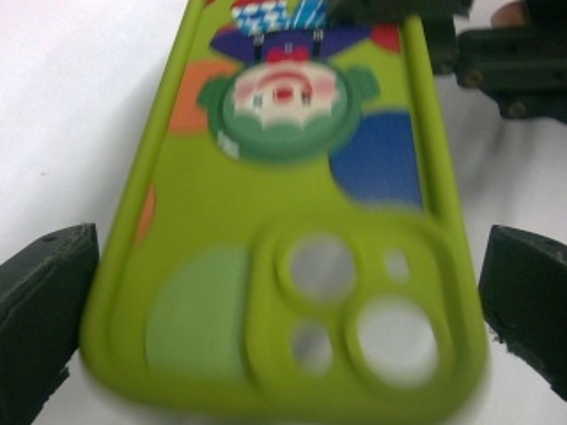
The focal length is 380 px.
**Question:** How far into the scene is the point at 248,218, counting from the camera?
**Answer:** 93 mm.

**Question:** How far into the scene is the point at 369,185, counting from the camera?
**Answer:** 96 mm.

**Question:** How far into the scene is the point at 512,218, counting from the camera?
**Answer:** 190 mm.

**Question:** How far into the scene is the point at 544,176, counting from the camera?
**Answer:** 205 mm.

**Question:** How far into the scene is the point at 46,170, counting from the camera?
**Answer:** 153 mm.

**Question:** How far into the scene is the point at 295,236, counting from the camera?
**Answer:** 90 mm.

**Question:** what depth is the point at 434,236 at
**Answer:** It's 88 mm away.

